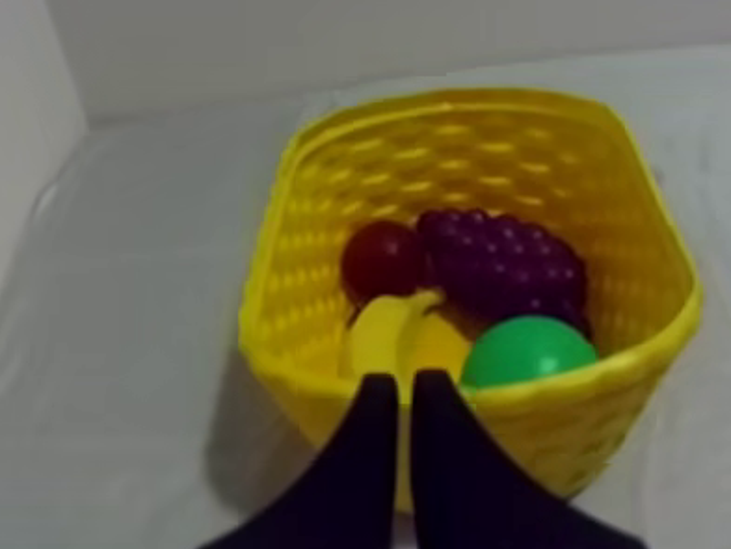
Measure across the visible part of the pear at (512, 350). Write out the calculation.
Actual size ~ 5.5 cm
Edges: (467, 358), (584, 339)
Size in the image = sqrt((584 - 467)**2 + (358 - 339)**2) = 119 px
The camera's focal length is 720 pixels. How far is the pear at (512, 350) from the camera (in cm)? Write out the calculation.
Depth = focal length * actual size / size in the image = 720 * 5.5 / 119 = 33.3 cm
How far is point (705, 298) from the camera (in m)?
0.388
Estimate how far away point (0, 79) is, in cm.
54.0
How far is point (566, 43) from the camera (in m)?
0.653
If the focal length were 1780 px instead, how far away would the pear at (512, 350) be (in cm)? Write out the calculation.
Depth = focal length * actual size / size in the image = 1780 * 5.5 / 119 = 82.3 cm
